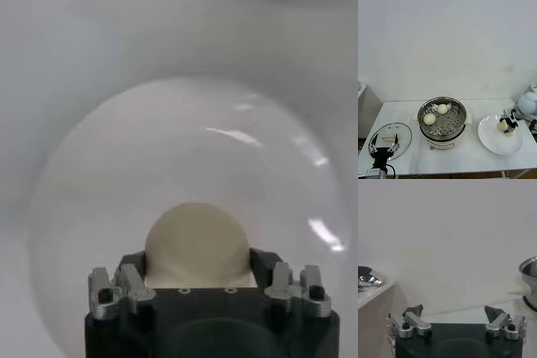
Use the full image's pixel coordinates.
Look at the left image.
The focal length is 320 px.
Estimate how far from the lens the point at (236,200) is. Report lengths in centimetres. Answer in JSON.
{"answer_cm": 33.0}
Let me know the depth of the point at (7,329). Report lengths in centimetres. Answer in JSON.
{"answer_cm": 30.1}
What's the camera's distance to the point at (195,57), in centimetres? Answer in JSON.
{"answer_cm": 32.8}
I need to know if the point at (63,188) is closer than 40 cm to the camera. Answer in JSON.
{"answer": true}
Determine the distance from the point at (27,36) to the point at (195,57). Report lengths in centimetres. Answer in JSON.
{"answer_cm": 16.1}
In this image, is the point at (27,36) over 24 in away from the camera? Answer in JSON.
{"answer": false}
